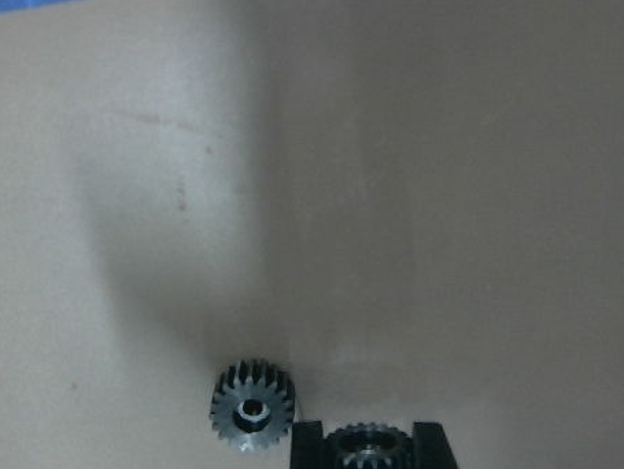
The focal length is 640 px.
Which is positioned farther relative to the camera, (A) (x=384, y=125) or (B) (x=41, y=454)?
(B) (x=41, y=454)

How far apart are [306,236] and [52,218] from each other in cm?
6.2

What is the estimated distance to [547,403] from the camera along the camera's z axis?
0.173m

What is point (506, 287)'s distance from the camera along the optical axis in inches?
6.45

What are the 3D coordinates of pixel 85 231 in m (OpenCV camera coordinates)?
(-0.056, -0.001, 0.158)

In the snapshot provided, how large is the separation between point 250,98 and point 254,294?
0.161 ft

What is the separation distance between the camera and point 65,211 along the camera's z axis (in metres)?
0.156

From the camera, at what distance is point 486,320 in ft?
0.545

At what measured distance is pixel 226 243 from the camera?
0.522 feet

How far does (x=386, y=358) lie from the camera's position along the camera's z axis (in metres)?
0.168

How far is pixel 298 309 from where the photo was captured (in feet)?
0.538

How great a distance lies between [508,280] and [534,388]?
0.032 meters

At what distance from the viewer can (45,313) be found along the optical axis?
0.534 ft

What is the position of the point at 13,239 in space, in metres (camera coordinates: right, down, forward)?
(-0.074, 0.001, 0.158)

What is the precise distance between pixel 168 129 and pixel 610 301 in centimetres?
12.1

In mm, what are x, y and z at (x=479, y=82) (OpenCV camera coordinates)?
(40, -36, 151)

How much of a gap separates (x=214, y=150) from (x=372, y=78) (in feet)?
0.135

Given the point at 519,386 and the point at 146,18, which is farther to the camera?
the point at 519,386

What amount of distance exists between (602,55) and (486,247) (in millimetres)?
53

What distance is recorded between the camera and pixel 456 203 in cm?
15.8
